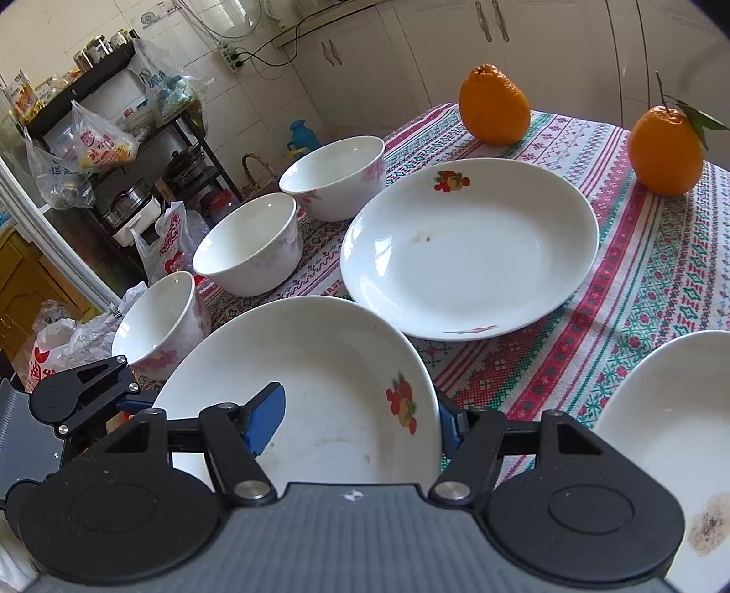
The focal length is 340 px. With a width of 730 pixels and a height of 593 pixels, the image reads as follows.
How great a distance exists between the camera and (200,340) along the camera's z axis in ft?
0.88

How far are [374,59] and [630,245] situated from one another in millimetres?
1360

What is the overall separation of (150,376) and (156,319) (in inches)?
3.02

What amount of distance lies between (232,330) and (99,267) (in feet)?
4.50

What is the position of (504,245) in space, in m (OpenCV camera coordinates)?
(0.113, -0.051, 0.233)

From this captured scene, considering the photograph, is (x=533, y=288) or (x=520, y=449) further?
(x=533, y=288)

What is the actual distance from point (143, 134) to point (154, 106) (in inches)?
4.73

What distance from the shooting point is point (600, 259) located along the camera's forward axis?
0.625 ft

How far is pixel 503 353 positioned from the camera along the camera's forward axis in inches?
7.17

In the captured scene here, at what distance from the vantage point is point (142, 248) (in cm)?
108.6

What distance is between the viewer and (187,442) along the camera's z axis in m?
0.08

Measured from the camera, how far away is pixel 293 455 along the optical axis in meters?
0.15

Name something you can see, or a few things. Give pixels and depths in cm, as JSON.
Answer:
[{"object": "cluttered rack", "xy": [105, 151], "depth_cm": 87.7}]

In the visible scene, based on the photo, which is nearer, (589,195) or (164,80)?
(589,195)

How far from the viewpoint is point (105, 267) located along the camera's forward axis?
1154 millimetres

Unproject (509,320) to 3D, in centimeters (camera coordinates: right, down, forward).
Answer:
(8.7, 0.4, 17.5)

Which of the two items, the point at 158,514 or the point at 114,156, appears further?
the point at 114,156

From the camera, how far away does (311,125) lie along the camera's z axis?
168.7 cm
